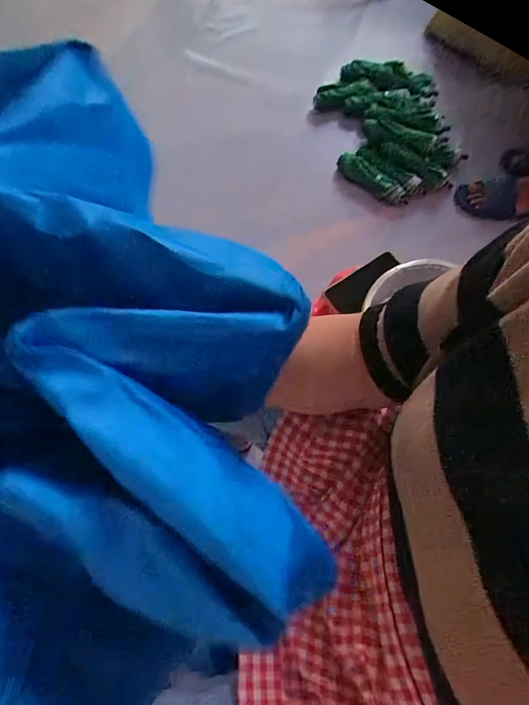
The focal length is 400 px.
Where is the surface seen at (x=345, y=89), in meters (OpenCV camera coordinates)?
(0.241, -0.781, 1.176)

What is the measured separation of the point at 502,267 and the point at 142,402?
24.1cm

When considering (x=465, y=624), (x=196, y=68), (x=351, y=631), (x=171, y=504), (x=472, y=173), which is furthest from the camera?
(x=472, y=173)

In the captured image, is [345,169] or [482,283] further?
[345,169]

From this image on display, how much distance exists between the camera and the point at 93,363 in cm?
15.4

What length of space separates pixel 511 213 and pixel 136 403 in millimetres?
1530

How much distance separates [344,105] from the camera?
3.822ft

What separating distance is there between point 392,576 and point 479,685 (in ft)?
0.334

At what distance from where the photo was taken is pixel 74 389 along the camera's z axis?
14.8cm

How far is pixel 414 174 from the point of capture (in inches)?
43.04

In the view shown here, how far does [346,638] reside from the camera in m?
0.348

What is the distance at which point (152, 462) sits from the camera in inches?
6.03

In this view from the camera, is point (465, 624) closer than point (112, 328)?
No

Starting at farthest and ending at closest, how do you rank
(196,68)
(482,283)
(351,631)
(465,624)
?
(196,68) → (351,631) → (482,283) → (465,624)

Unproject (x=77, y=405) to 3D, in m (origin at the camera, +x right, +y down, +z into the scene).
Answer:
(-0.069, 0.020, 0.146)

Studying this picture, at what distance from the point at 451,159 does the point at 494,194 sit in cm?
23.9

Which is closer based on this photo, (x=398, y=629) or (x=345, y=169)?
(x=398, y=629)

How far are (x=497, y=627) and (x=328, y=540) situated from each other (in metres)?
0.202

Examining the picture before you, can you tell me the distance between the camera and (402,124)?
109.5 centimetres

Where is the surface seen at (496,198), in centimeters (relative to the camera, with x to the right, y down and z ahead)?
(74.2, -49.4, 127.0)

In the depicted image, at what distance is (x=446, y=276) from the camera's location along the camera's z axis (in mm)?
318

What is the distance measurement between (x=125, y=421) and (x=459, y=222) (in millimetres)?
1424

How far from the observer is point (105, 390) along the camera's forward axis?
153mm
